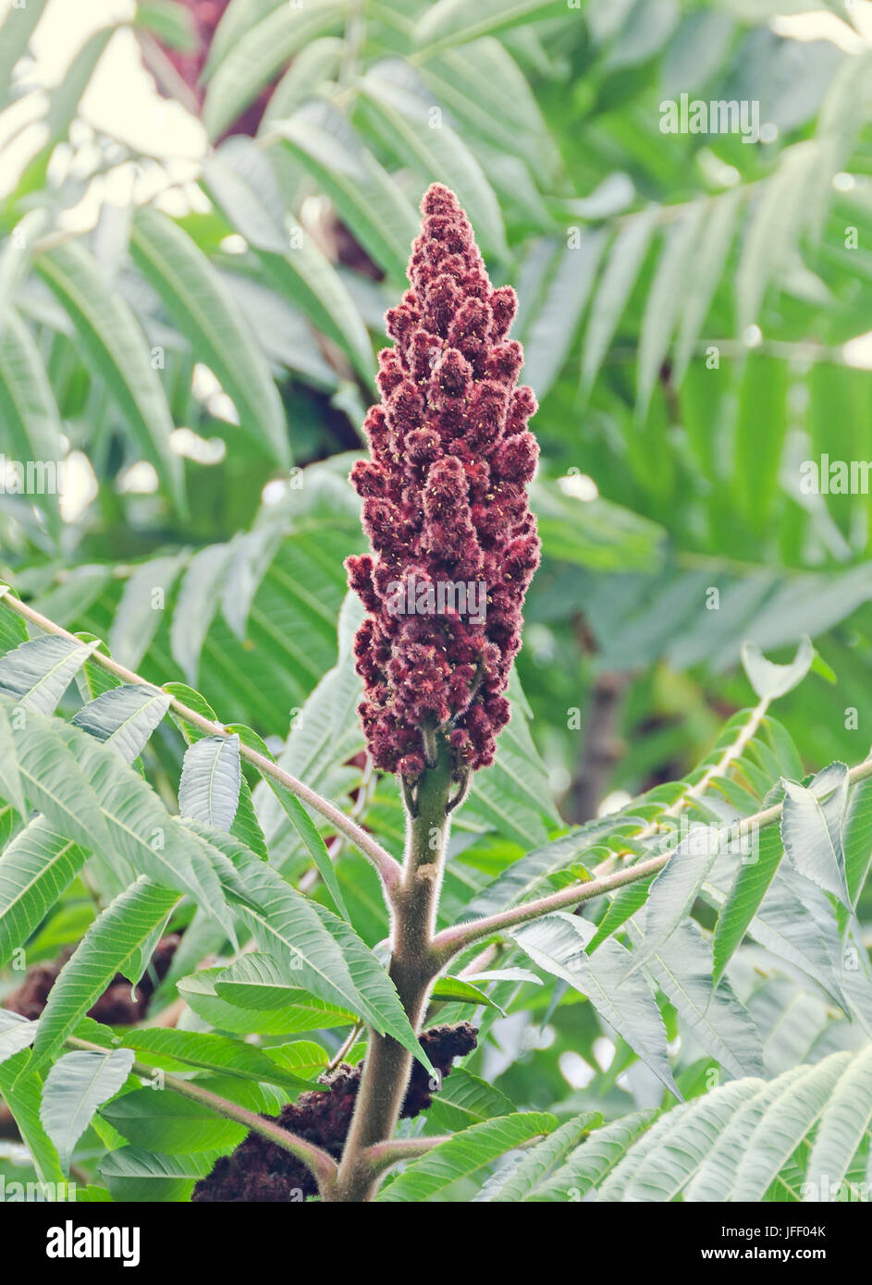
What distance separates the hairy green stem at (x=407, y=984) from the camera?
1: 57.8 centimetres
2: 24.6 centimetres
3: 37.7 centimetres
1
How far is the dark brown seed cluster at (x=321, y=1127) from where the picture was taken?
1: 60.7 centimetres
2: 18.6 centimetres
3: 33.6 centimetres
1
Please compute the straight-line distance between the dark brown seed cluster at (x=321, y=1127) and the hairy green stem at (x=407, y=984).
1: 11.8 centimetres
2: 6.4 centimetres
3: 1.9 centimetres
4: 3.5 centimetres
2
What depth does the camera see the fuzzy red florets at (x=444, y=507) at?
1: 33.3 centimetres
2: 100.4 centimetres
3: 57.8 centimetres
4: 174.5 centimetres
3
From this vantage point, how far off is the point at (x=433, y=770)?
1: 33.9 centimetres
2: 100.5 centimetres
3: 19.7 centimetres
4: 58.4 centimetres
4
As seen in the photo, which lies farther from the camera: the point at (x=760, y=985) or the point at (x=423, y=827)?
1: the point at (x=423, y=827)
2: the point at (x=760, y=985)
2
